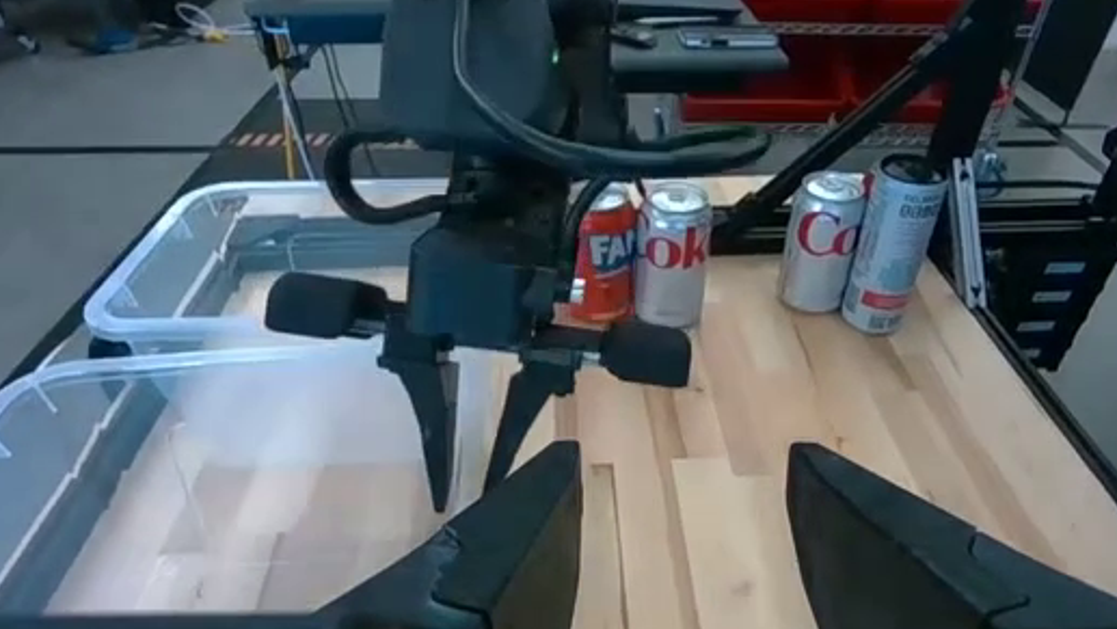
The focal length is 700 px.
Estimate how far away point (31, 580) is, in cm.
42.6
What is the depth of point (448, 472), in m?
0.340
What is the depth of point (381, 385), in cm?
43.6
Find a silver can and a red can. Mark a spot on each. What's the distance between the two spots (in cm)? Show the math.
Silver can: at (677, 212), depth ~ 58.6 cm
Red can: at (606, 253), depth ~ 60.3 cm
Difference in the image plane ~ 6.8 cm
Depth difference = 60.3 - 58.6 = 1.7 cm
Distance = sqrt(difference in the image plane**2 + depth difference**2) = sqrt(6.8**2 + 1.7**2) = 7.0 cm
